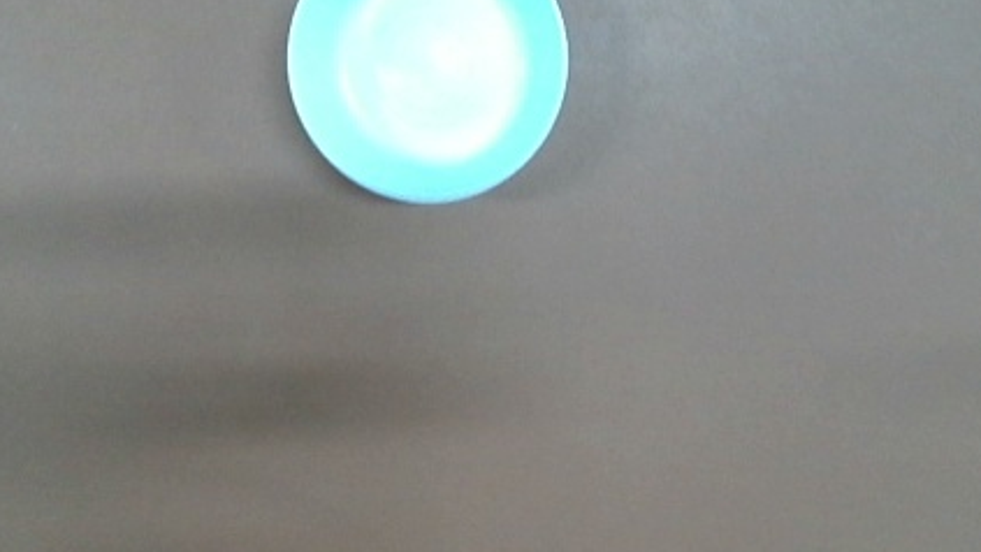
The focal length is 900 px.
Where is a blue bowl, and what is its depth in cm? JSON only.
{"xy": [427, 56], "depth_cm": 42.7}
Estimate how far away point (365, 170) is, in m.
0.420
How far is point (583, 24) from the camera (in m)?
0.423
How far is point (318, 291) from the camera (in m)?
0.449
